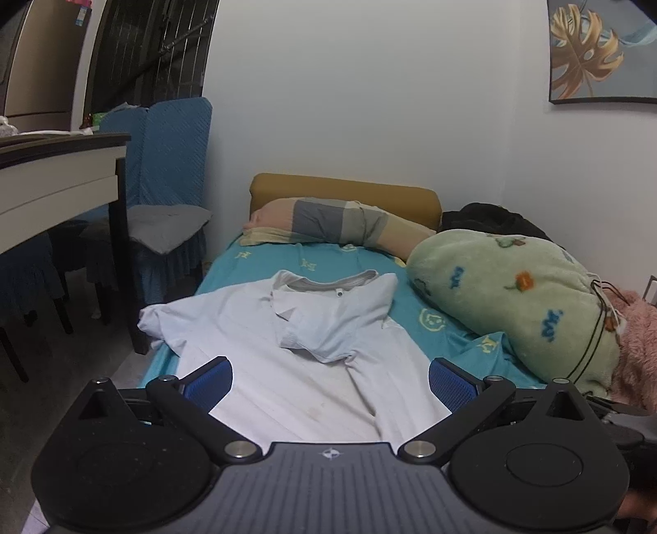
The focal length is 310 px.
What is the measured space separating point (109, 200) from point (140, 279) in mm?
337

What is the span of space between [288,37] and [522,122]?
118.0 centimetres

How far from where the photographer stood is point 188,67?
1.25 metres

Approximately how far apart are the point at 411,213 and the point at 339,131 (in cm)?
49.7

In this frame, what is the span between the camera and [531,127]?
103.7 centimetres

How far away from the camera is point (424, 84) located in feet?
3.74

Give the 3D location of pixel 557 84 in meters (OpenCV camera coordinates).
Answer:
(0.944, -0.855, 0.807)

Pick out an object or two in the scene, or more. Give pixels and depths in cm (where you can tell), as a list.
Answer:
- teal bed sheet [443,324]: 65.9 cm
- pale white polo shirt [288,353]: 46.7 cm
- green fleece blanket [517,304]: 52.8 cm
- striped pillow [336,224]: 100.2 cm
- table [57,172]

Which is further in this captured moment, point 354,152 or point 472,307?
point 354,152

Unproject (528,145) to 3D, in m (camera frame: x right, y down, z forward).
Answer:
(0.890, -0.643, 1.079)

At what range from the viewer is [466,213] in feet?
3.97

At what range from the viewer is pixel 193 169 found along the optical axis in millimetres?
1175

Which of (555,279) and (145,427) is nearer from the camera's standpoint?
(145,427)

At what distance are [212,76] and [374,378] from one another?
155.7cm

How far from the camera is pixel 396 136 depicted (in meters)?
1.26

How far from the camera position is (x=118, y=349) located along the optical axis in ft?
3.24

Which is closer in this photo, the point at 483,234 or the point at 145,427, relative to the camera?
the point at 145,427

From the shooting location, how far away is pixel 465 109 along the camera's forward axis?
3.821 feet
